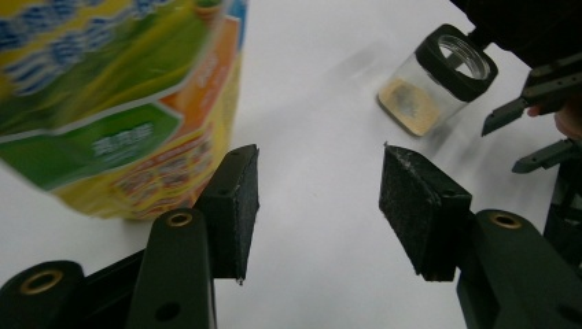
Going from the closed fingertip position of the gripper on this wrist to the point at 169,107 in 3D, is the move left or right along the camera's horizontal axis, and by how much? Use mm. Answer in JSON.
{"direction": "left", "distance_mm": 53}

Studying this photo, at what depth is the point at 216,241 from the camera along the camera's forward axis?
3.05 inches

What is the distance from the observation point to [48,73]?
75 millimetres

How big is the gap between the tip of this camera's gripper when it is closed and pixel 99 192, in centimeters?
9.2

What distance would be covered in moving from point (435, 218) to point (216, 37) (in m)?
0.09

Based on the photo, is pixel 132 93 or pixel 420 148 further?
pixel 420 148

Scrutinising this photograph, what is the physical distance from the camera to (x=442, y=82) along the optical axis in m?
0.27

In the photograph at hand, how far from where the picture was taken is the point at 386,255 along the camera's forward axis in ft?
0.82

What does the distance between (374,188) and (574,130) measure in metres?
0.21

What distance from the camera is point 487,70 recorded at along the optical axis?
28.4 centimetres

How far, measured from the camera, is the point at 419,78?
0.28 m

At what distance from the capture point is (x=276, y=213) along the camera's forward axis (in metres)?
0.23

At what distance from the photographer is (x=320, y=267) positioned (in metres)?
0.23

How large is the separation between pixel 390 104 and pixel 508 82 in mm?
273

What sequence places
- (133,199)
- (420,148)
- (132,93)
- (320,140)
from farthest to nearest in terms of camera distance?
(420,148) → (320,140) → (133,199) → (132,93)

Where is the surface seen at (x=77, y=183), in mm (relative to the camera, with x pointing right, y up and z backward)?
(-80, -7, -111)

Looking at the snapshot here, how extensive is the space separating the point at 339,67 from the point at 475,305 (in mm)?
307

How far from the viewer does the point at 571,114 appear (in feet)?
0.95

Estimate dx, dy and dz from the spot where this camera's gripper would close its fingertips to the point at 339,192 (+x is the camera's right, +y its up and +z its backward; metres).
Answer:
(0.033, -0.023, -0.152)

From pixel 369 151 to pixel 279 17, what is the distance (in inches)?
7.36

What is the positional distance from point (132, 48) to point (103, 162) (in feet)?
0.15

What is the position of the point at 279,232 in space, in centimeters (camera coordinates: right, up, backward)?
(-0.9, -5.2, -22.8)

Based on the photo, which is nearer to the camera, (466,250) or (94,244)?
(466,250)

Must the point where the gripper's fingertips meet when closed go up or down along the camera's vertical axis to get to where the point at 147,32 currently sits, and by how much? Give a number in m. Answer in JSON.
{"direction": "up", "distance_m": 0.039}

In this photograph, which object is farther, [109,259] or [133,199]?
[109,259]

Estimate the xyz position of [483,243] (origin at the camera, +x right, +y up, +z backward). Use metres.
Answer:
(0.041, -0.017, -0.063)

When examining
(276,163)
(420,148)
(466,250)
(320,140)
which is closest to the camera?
(466,250)
